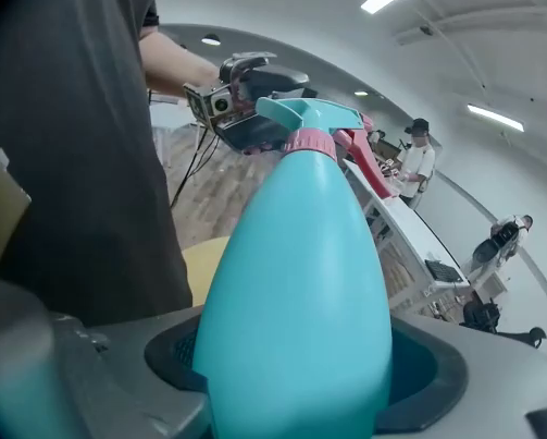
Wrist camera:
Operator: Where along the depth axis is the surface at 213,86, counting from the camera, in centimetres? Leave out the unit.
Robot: 19.8
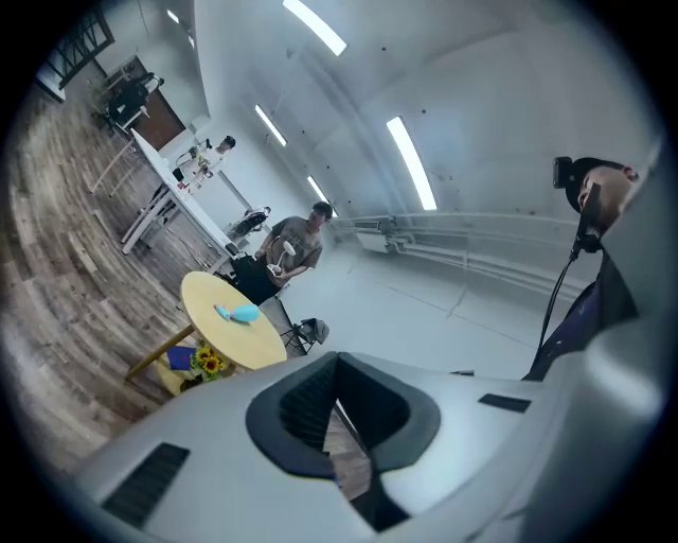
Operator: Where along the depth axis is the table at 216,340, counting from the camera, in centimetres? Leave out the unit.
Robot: 45.1
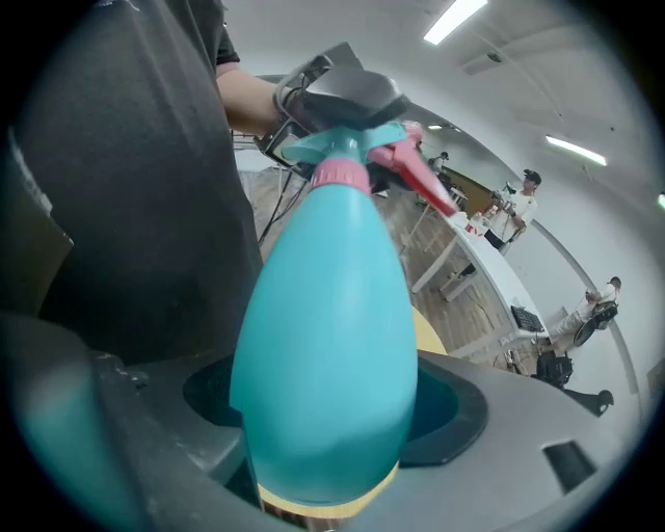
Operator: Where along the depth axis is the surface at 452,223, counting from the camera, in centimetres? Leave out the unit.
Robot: 120.2
